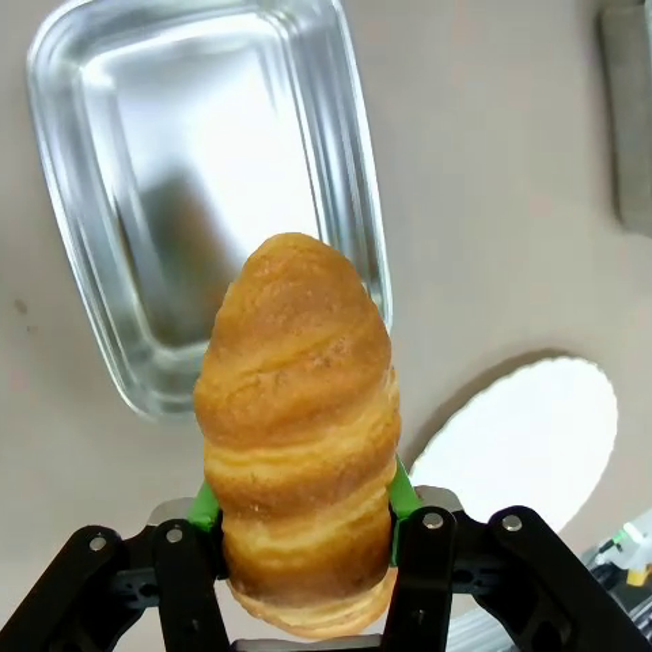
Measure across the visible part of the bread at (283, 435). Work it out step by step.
Real size: about 4.7 cm
Edge pixels: (204, 435), (398, 435)
Size in pixels = 398 - 204 = 194 px
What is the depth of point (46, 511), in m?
0.289
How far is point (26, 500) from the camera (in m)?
0.283
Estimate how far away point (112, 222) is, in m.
0.228
